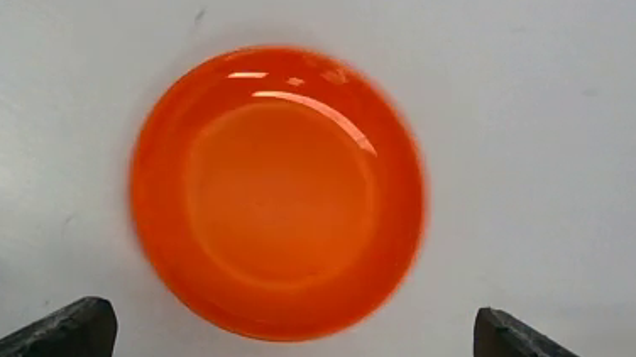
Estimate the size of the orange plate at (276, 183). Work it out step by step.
True size: about 15.7 cm
Opposite edges: (278, 48), (278, 339)
Size in the image = 339 - 48 = 291 px
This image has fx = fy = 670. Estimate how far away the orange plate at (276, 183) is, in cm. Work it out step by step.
Depth = focal length * true size / size in the image = 670 * 15.7 / 291 = 36.1 cm
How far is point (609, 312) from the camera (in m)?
0.507
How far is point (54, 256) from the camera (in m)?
0.313
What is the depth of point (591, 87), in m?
0.497
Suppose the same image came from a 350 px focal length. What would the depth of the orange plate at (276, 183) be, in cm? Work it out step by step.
Depth = focal length * true size / size in the image = 350 * 15.7 / 291 = 18.9 cm
